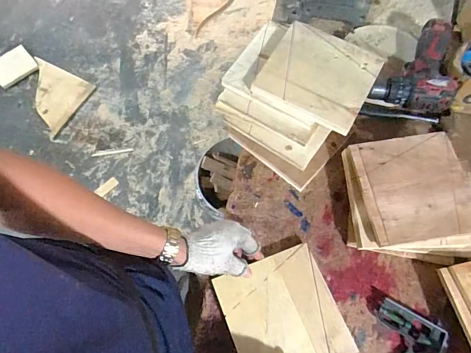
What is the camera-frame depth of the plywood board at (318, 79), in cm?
60.9
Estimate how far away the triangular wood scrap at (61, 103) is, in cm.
170.3
